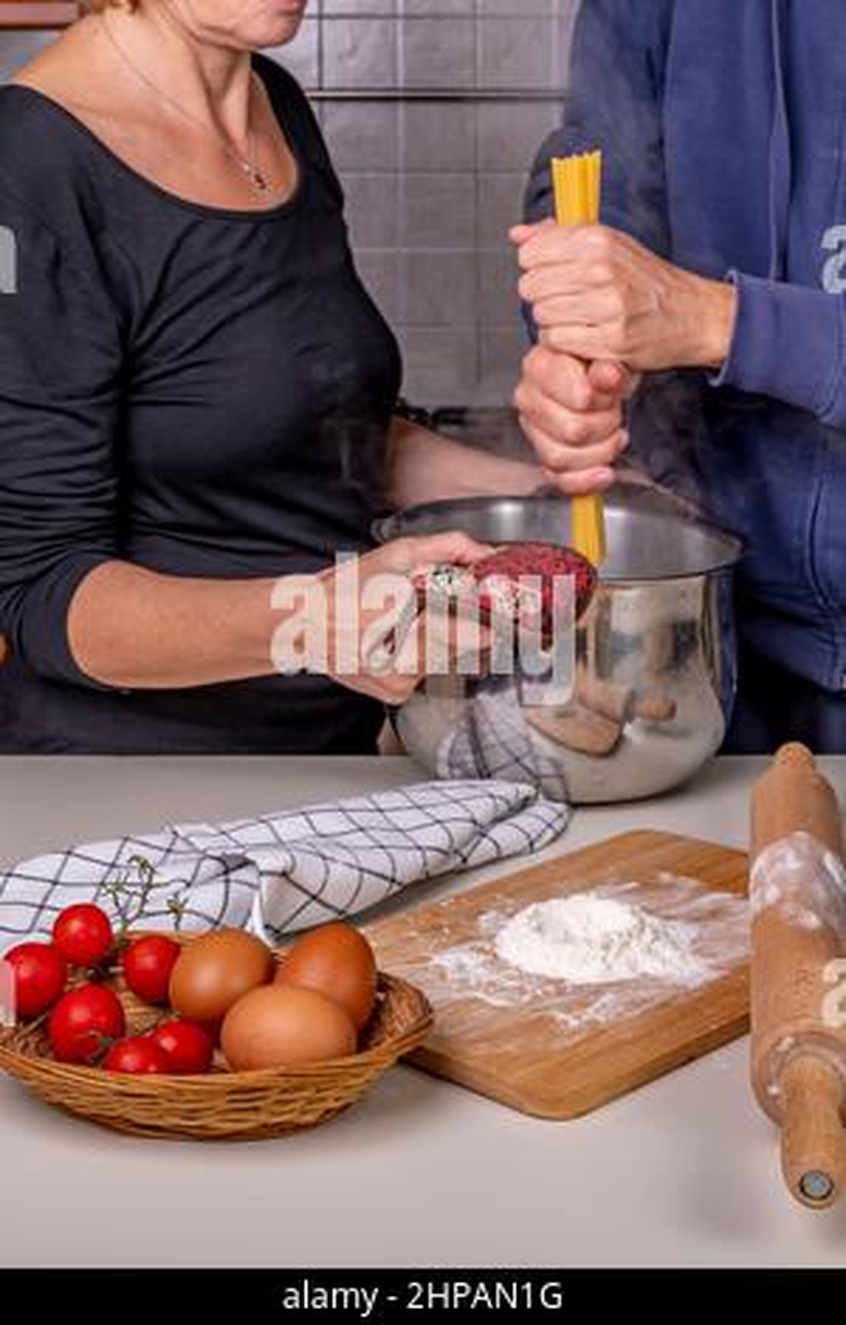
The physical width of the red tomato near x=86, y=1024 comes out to 0.04 m.
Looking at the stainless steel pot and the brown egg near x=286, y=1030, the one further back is the stainless steel pot.
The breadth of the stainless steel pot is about 0.22 m.
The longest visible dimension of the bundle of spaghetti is 0.23 m.
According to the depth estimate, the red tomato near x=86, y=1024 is 1.35 m from the camera.
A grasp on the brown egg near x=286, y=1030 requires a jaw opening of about 0.04 m.
